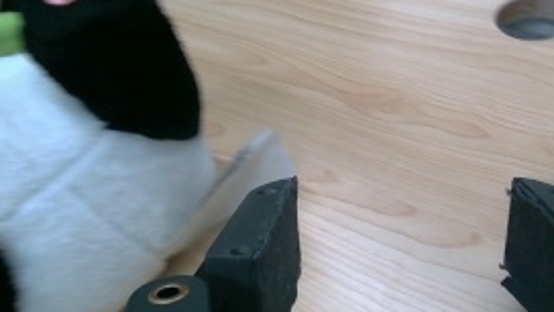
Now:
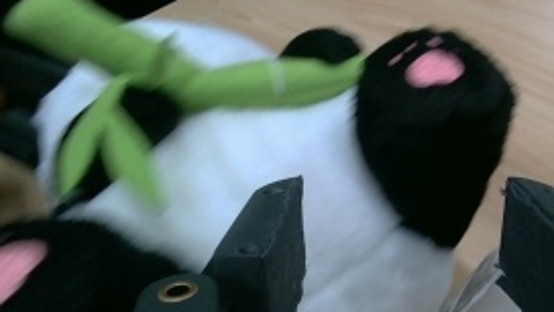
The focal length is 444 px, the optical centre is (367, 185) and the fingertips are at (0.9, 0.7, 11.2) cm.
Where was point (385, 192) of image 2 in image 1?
[87, 106]
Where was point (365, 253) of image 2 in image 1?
[76, 156]
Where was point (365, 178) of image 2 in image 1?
[67, 98]
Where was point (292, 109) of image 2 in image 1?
[7, 54]
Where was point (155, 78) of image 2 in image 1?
out of view
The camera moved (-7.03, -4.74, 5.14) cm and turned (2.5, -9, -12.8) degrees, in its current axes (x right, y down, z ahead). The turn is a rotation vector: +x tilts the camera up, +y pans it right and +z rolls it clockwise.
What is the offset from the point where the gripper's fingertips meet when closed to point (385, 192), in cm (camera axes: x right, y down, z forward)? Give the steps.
In image 1: (87, 106)
Lens distortion: small
Corrected for the turn = (87, 106) rotated by (-2.5, 9, 12.8) degrees = (197, 83)
Shift in x = 197 - 385 = -188 px
Pixels from centre = 197 - 367 = -170 px
Depth = (focal length · move right - pixels from centre · move ahead) / shift = (444 · (-7.03) - (-170) · 5.14) / (-188) = (-3121.32 - (-873.8)) / (-188) = -2247.52 / (-188) = 12.0 cm
Right of the camera = (x - centre x) · depth / focal length = (385 - 367) · 12.0 / 444 = 0.5 cm
Down from the camera = (y - centre y) · depth / focal length = (192 - 185) · 12.0 / 444 = 0.2 cm
Offset = (right, down, depth) - fingertips = (0.5, 0.2, 12.0) - (0.9, 0.7, 11.2) = (-0.4, -0.5, 0.8) cm
Between the fingers? maybe
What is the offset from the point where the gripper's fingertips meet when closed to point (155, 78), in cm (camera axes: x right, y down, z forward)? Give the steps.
In image 1: out of view, so can't triangulate
Depth by eye ≈ 13.4 cm
Right of the camera = (x - centre x) · depth / focal length = (155 - 367) · 13.4 / 444 = -6.4 cm
Down from the camera = (y - centre y) · depth / focal length = (78 - 185) · 13.4 / 444 = -3.2 cm
Offset = (right, down, depth) - fingertips = (-6.4, -3.2, 13.4) - (0.9, 0.7, 11.2) = (-7.3, -3.9, 2.2) cm
Between the fingers? no
